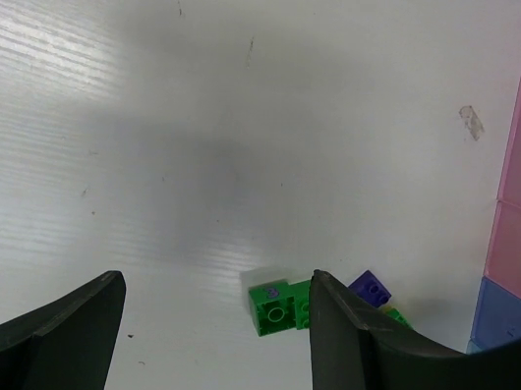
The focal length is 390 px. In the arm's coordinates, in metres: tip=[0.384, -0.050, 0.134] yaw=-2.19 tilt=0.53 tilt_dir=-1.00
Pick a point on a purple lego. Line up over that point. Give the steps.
Purple lego: at (368, 287)
Going straight down, the gripper lands at: (171, 196)
Error right in the image ~ 0.155 m
Error up in the image ~ -0.083 m
Image right, in the arm's axes = (cos(yaw), sin(yaw)) = (cos(-2.19), sin(-2.19)) = (-0.580, -0.814)
Image up, in the arm's axes = (-sin(yaw), cos(yaw)) = (0.814, -0.580)
Move = error right * image right + error up * image up = 0.155 * (-0.580, -0.814) + (-0.083) * (0.814, -0.580) = (-0.157, -0.078) m
New position = tip + move = (0.384, -0.050) + (-0.157, -0.078) = (0.227, -0.128) m
Length of the move = sqrt((-0.157)**2 + (-0.078)**2) = 0.175 m
Already lined up (within 0.02 m)? 0.175 >= 0.02, so no
